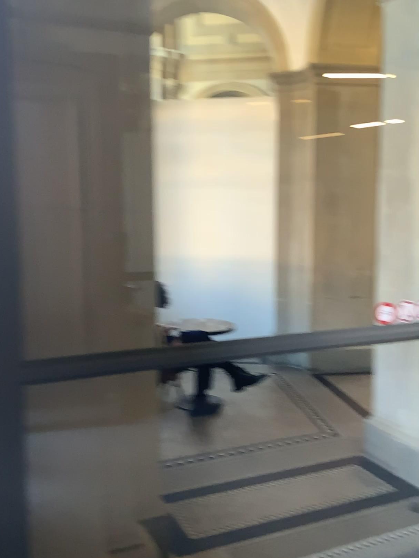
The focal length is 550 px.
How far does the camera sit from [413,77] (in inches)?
135

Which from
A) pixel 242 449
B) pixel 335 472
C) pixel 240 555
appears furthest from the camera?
pixel 242 449

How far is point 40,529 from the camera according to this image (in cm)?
205

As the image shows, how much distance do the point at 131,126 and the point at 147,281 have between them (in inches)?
27.4

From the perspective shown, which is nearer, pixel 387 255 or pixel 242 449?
pixel 387 255

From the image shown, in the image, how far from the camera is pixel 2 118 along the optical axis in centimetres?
171

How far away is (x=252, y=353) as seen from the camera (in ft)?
7.19

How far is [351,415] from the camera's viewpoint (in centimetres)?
463

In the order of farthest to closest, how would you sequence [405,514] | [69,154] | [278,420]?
[278,420] → [405,514] → [69,154]

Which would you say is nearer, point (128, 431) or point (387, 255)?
point (128, 431)

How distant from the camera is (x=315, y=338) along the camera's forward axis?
2.31 metres

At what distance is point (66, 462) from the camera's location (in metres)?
2.11

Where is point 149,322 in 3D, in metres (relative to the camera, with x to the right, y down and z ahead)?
(-0.28, 0.21, 2.57)

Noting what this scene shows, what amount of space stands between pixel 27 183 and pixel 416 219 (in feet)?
8.28

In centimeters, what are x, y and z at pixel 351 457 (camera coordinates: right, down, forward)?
(98, 124, 385)

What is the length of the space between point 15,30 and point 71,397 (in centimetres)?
134

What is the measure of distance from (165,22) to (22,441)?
1905 mm

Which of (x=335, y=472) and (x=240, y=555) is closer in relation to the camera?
(x=240, y=555)

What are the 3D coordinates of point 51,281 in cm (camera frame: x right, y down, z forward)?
(-58, 1, 201)

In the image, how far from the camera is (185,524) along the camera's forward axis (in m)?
2.97

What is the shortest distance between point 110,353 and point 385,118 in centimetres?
257

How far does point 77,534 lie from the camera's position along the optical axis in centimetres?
217

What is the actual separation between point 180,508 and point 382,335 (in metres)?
1.58
